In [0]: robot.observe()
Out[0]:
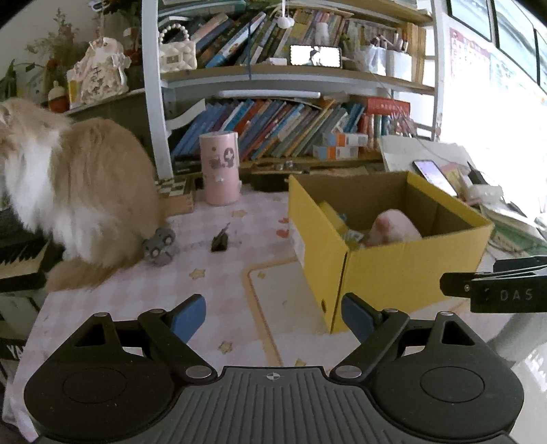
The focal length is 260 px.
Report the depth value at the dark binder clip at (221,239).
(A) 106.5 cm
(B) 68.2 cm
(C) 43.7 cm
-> (C)
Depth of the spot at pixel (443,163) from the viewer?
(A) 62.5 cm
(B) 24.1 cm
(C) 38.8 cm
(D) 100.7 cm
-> (A)
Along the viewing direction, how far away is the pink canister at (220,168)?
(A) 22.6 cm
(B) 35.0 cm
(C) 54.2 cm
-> (C)
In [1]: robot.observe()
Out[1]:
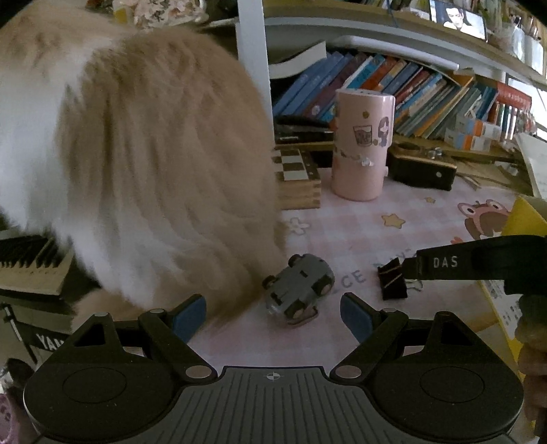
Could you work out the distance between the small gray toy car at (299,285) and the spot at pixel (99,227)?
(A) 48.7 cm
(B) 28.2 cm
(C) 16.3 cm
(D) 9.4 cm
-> (C)
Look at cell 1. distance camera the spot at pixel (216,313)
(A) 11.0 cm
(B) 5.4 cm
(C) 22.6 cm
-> (C)
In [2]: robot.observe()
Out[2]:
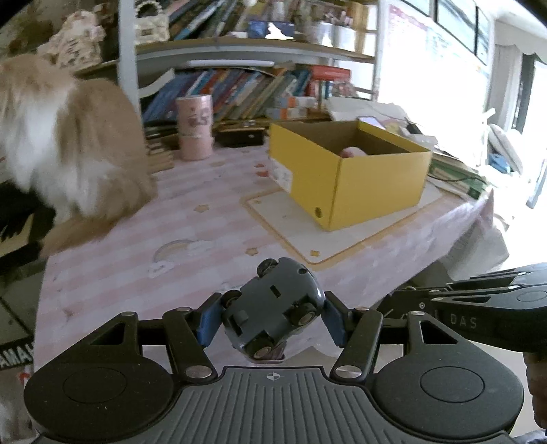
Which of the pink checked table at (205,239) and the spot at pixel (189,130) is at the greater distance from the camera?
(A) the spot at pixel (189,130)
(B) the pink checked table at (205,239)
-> (A)
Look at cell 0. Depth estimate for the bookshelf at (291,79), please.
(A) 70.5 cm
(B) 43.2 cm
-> (A)
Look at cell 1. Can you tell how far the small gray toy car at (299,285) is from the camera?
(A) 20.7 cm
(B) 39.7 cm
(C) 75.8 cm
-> (A)
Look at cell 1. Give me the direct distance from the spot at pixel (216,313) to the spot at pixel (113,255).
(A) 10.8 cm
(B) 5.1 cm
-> (A)
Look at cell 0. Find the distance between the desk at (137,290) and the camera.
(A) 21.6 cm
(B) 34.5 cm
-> (B)
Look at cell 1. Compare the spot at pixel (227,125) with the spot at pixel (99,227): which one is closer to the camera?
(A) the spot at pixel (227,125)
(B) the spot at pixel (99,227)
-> (B)
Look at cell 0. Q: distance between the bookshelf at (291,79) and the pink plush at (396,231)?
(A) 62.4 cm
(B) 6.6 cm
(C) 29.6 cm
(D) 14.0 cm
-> (A)
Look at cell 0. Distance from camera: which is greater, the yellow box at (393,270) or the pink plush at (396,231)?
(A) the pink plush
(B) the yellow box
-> (A)
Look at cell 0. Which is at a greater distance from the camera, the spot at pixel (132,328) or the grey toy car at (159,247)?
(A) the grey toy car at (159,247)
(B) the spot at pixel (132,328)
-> (A)
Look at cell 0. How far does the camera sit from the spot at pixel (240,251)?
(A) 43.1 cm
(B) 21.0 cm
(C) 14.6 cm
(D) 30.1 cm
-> (A)
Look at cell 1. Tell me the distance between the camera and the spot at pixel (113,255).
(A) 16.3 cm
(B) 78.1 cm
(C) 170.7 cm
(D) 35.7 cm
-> (A)
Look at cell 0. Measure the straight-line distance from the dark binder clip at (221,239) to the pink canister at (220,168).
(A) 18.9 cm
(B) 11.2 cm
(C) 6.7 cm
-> (A)
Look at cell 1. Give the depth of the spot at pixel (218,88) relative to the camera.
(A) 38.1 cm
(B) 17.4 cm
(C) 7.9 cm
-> (B)
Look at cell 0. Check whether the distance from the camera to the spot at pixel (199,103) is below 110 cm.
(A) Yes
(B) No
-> (A)
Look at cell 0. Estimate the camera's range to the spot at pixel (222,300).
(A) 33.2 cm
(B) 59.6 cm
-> (A)
